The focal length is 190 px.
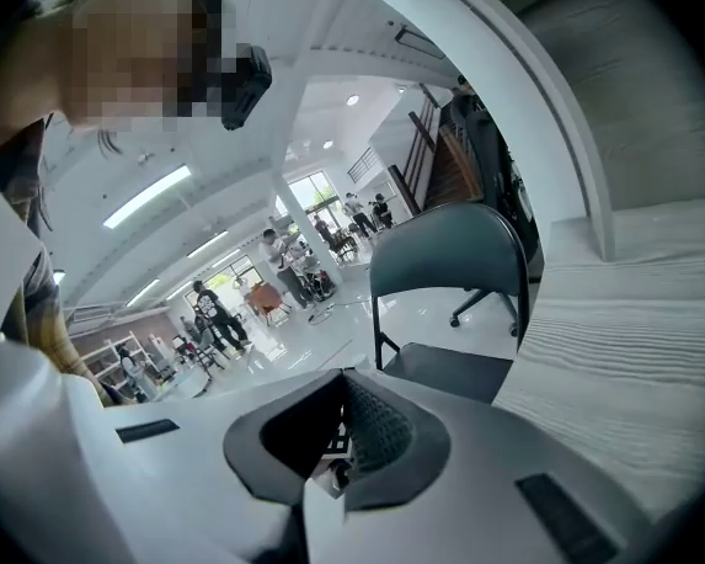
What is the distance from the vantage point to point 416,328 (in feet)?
4.411

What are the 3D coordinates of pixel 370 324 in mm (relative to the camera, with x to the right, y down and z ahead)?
(179, 410, 1755)

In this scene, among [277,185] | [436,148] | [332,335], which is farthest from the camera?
[436,148]

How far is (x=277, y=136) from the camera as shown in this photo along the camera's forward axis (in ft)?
7.647

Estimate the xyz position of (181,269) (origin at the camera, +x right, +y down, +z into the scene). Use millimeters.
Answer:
(-4196, -297, 3528)

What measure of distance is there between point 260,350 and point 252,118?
11.094 feet

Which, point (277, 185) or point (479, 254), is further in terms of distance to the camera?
point (277, 185)

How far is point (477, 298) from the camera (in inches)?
38.94

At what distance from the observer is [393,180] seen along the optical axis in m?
3.583

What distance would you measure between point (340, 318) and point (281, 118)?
2.925 metres

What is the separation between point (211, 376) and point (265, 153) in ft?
13.704

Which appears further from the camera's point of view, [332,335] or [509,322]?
[332,335]

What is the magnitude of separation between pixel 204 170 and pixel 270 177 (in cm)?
131.3

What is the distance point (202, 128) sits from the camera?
1394 millimetres

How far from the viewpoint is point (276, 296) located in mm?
3644

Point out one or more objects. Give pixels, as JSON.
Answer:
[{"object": "grey wooden table", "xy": [640, 351]}]

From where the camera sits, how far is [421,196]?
379.2cm

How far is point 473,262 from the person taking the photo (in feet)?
1.098
